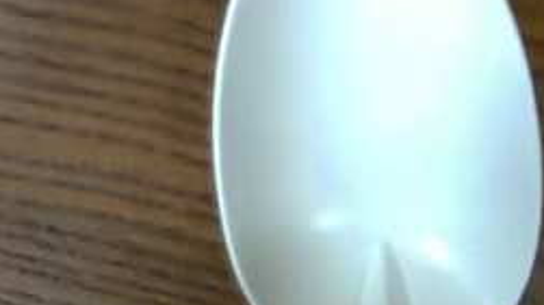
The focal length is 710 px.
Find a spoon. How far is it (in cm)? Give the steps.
Position in the image: (376, 102)
Endpoints: (222, 218), (538, 218)
Apparent size = 538 - 222 = 316 px
Physical size ≈ 3.7 cm
Depth = focal length × physical size / apparent size = 710 × 3.7 / 316 = 8.3 cm
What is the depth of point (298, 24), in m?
0.079
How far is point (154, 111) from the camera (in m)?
0.094
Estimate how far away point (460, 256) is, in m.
0.084
